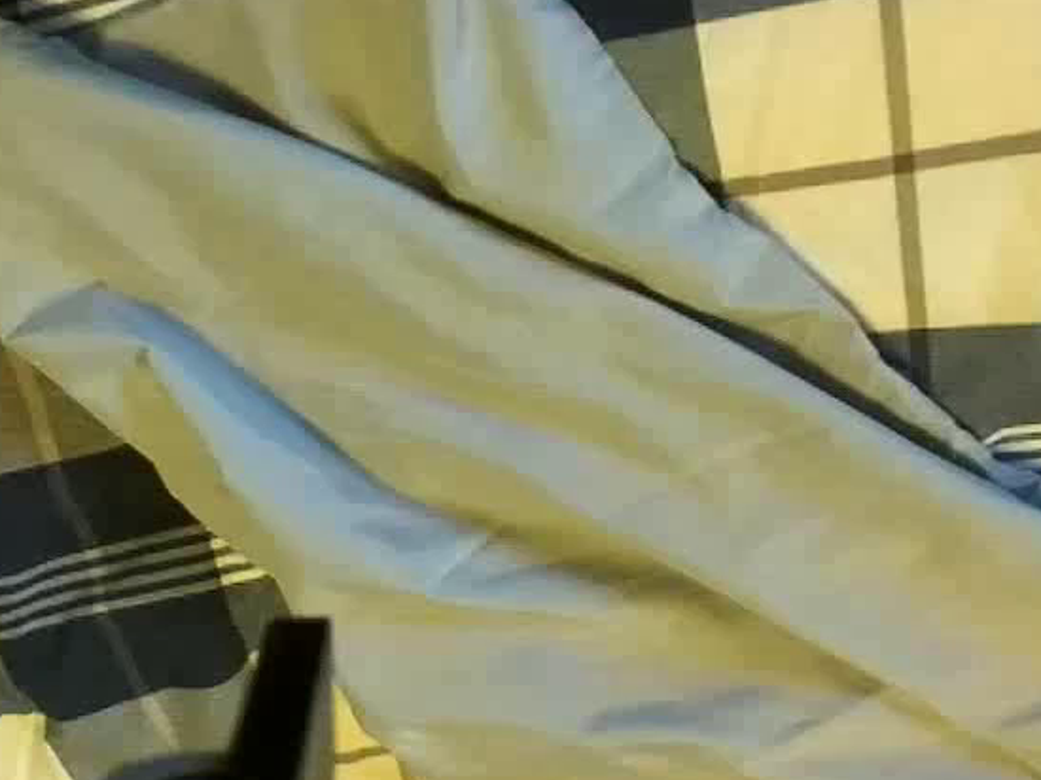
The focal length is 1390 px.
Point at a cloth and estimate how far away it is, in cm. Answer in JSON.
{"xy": [682, 572], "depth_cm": 69.8}
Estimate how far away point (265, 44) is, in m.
0.630
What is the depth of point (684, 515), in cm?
68.8
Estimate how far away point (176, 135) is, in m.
0.637
